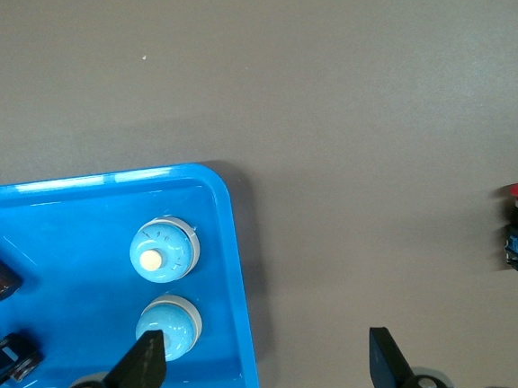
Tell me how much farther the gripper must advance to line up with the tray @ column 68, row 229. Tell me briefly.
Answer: 20.2 cm.
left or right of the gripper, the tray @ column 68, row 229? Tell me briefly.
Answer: I'd say left.
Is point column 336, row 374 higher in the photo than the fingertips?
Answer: No.
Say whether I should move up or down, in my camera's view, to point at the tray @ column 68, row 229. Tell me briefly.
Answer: Move up in the image.
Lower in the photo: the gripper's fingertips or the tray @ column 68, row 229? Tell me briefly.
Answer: In the photo, the gripper's fingertips appear lower than the tray @ column 68, row 229.
